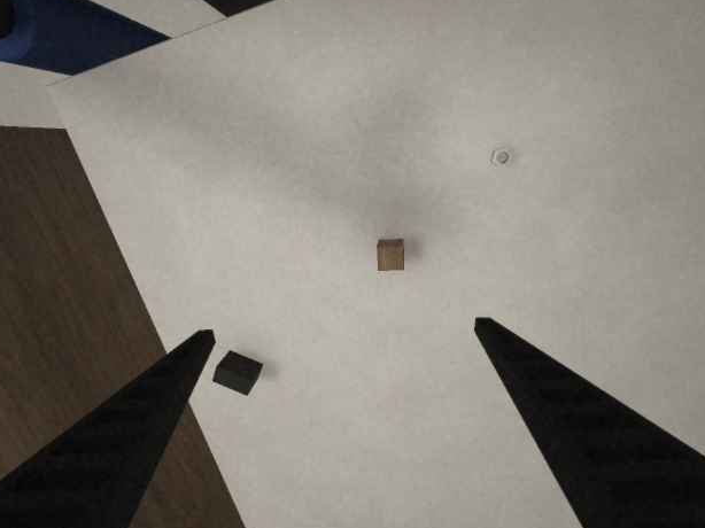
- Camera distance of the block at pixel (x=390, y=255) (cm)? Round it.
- 35 cm
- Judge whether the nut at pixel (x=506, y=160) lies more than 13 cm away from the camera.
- yes
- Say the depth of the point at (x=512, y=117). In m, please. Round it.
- 0.32 m
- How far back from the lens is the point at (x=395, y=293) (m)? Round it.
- 0.39 m
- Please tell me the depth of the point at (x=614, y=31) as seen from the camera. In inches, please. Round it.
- 11 in
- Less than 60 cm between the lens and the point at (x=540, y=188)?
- yes
